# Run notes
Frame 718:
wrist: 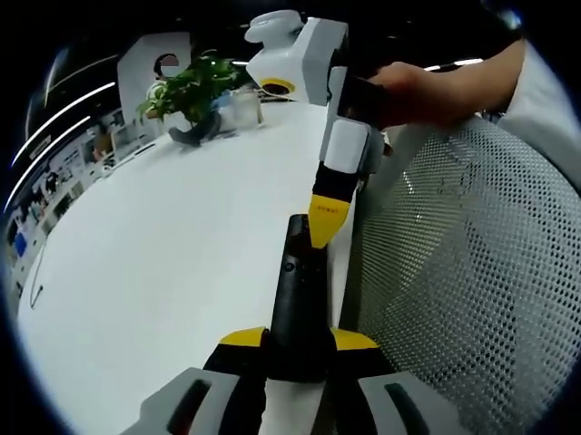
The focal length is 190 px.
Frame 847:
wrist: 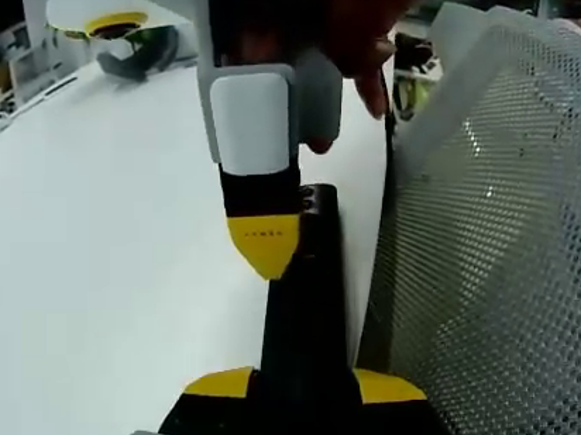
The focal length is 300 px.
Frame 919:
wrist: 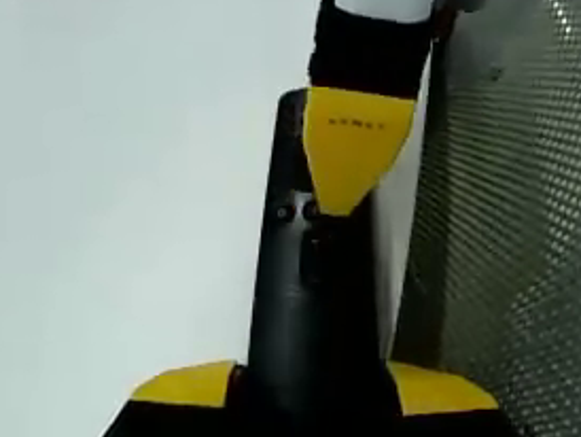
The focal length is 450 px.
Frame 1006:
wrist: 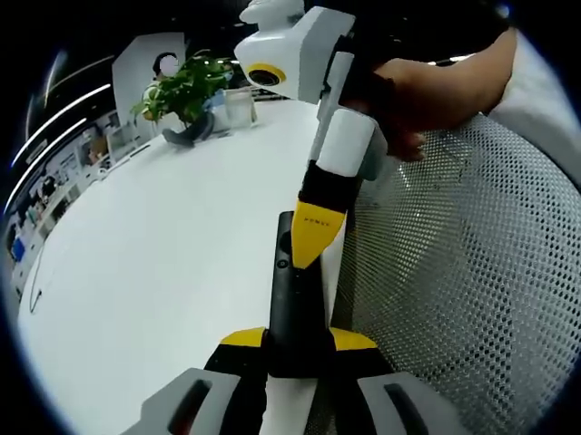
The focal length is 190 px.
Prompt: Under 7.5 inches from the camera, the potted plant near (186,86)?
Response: no

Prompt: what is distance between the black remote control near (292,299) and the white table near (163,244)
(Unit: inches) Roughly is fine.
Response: I get 7 inches.

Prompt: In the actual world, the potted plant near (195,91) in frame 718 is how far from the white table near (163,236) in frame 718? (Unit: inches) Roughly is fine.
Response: Approximately 20 inches.

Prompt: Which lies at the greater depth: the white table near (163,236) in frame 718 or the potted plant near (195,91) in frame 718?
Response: The potted plant is farther.

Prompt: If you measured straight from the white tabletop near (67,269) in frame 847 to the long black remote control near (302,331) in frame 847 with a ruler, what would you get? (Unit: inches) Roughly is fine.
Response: approx 7 inches

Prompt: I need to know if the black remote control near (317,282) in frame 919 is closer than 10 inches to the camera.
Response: yes

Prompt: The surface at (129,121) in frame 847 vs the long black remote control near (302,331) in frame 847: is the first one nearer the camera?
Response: no

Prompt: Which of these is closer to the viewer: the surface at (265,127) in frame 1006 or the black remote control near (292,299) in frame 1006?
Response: The black remote control near (292,299) in frame 1006, by the look of it.

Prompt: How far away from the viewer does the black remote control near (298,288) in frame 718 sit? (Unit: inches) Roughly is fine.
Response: Looks like 5 inches.

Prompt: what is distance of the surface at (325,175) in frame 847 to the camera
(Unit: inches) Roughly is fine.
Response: Estimated at 9 inches.

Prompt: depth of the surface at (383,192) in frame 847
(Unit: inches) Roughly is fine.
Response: About 8 inches from the camera.

